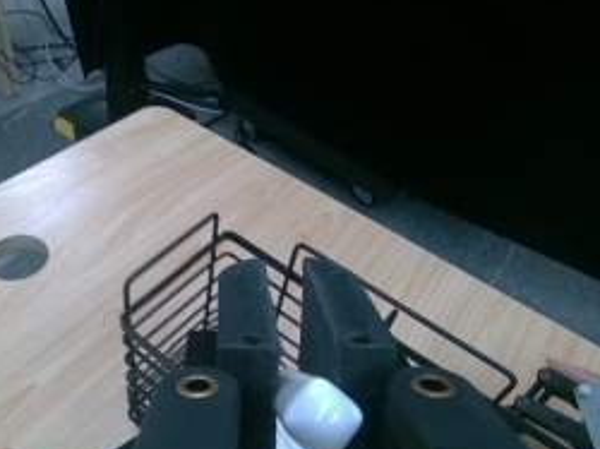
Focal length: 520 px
Input: Tell me the distance from the viewpoint to the pale utensil seen at <315, 418>.
a: 0.08 m b: 0.04 m c: 0.02 m d: 0.14 m
Output: a
